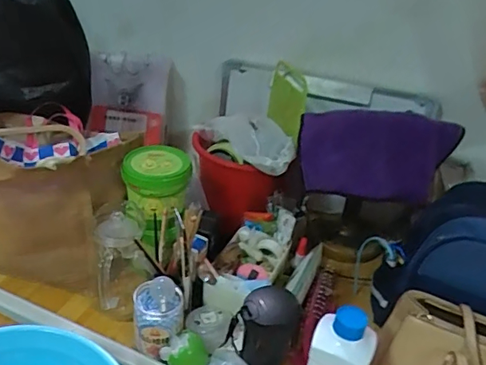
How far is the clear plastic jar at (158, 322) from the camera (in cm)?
83.7
